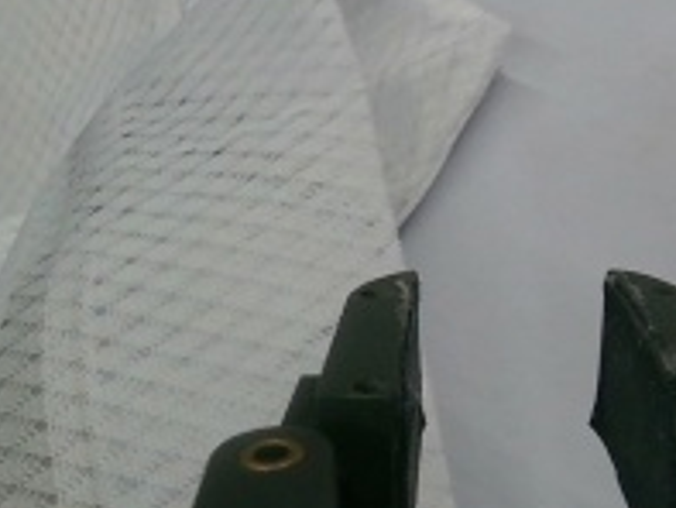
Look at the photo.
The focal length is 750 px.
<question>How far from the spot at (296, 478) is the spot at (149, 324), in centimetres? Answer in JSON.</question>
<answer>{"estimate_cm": 13.9}</answer>
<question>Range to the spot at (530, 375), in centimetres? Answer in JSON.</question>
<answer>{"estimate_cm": 17.0}</answer>
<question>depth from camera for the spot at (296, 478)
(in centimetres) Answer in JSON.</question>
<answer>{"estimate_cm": 6.8}</answer>
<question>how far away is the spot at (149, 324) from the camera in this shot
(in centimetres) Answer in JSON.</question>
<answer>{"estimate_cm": 20.0}</answer>
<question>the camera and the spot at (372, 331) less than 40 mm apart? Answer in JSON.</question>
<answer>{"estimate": false}</answer>
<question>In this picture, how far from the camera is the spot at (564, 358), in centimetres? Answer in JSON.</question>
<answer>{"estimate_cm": 16.9}</answer>
